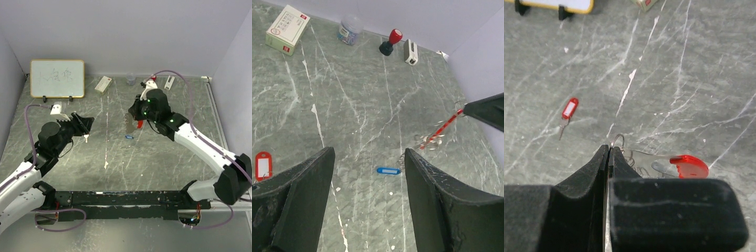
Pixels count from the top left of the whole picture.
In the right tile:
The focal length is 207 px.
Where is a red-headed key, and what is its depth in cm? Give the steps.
Position in the image: (568, 111)
Endpoints: (558, 132), (575, 98)
Apparent size = √((575 − 558)² + (132 − 98)²) = 38 px
Real size ≈ 7.9 cm
Distance from the camera = focal length × real size / apparent size = 207 × 7.9 / 38 = 43.0 cm
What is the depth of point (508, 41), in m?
0.543
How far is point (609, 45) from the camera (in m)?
0.431
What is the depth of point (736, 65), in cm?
33.9
